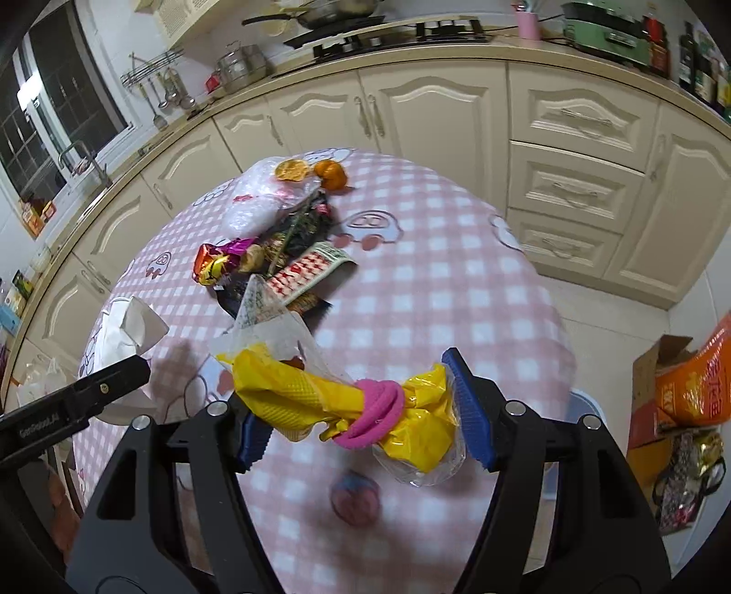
- Range to the surface at x=383, y=397? (in centimeters) Just the number.
= 8.3
- How far is the surface at x=476, y=109 from me, looking through this camera? (in centimeters) Just the number.
= 57.9
- distance from the surface at x=202, y=124 to the surface at x=476, y=109? (in centimeters) Just the number.
= 113.5
- I'm checking: the surface at x=568, y=309 further than 55 cm from the camera?
= yep
- the depth at the surface at x=323, y=341? (in centimeters) Just the number.
= 17.4
- Say the depth of the surface at x=292, y=303. (in centimeters) Just the number.
= 18.3
- how far away is the surface at x=458, y=292 from the camera in this shot
(in centimeters) Just the number.
= 16.9
